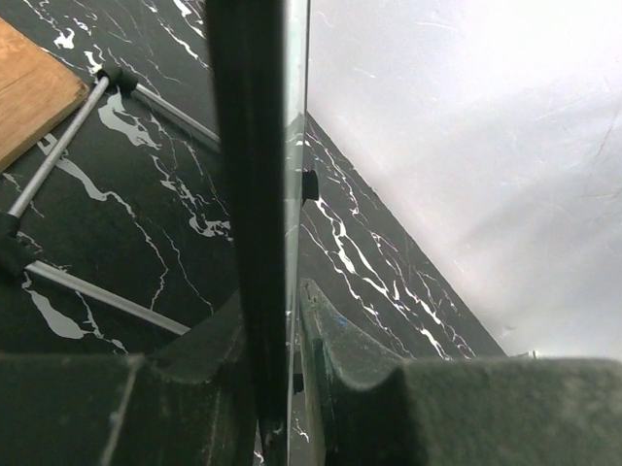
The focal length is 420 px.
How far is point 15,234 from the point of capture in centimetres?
16.4

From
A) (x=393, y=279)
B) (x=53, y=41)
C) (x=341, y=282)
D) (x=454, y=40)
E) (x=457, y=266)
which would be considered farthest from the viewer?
(x=457, y=266)

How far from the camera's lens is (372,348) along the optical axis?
8.6 cm

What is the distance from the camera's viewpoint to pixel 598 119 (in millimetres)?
413

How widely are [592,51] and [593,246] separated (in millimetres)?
199

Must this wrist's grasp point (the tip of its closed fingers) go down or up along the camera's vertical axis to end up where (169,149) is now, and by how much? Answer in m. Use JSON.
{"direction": "up", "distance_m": 0.073}

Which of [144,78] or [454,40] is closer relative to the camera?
[144,78]

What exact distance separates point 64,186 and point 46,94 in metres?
0.048

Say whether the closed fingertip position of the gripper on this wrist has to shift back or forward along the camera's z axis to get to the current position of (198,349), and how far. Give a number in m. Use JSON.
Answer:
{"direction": "back", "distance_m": 0.067}

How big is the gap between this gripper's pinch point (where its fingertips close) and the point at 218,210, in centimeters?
13.0

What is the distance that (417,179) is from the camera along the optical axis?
0.497 metres

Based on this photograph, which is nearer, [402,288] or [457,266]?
[402,288]

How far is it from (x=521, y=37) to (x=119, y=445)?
18.72 inches

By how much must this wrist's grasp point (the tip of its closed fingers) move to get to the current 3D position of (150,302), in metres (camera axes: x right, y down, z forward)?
(-0.065, 0.014, 0.046)

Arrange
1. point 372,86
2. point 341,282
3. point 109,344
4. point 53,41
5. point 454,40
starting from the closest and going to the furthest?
point 109,344 < point 53,41 < point 341,282 < point 454,40 < point 372,86

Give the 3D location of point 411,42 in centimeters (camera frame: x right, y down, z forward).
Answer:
(10.3, -19.7, 44.0)

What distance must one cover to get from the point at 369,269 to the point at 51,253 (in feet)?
0.830

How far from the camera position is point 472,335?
1.485ft

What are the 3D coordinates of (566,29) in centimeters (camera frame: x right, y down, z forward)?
(23.1, -18.5, 39.4)

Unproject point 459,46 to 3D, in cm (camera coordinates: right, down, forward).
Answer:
(14.7, -18.7, 42.7)

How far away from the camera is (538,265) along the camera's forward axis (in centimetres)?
49.7

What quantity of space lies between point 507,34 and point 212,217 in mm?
342

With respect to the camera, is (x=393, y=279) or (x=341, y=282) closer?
(x=341, y=282)

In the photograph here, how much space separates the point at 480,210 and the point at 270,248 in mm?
471

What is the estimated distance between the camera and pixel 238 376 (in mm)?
82

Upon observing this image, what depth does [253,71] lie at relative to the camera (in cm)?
4.7

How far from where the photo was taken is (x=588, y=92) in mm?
406
